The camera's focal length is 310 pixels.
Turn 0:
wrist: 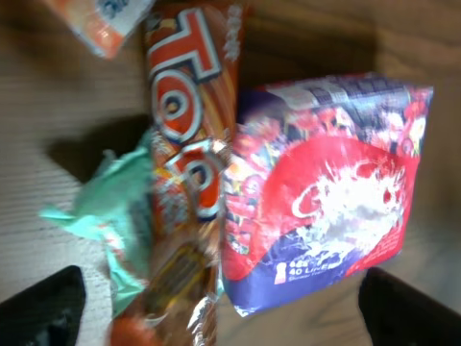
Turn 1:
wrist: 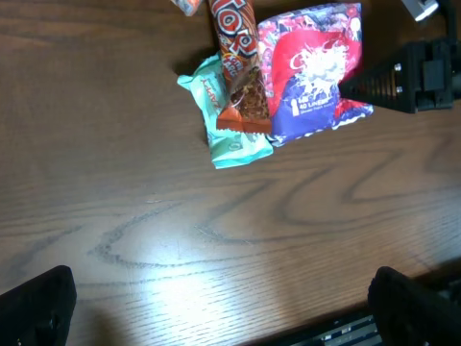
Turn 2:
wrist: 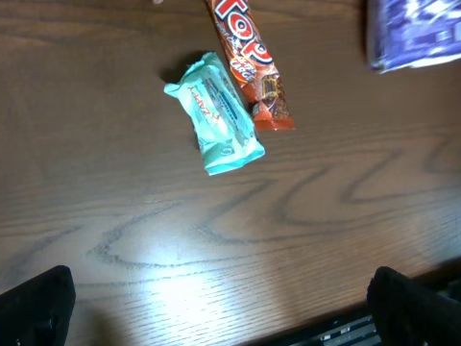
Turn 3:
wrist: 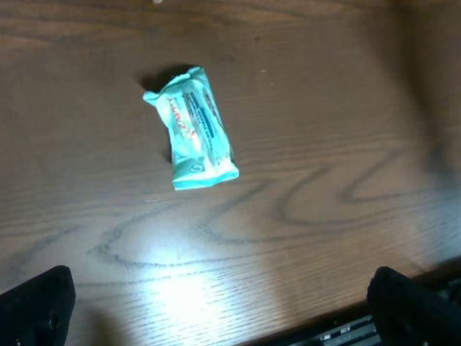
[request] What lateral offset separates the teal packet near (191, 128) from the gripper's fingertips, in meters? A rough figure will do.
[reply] Looks like 0.03 m left.
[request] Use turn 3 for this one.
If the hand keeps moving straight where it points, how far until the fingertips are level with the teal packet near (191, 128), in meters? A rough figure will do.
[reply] Close to 0.22 m.
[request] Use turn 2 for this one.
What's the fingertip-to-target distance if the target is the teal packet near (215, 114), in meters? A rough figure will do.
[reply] Distance is 0.23 m.
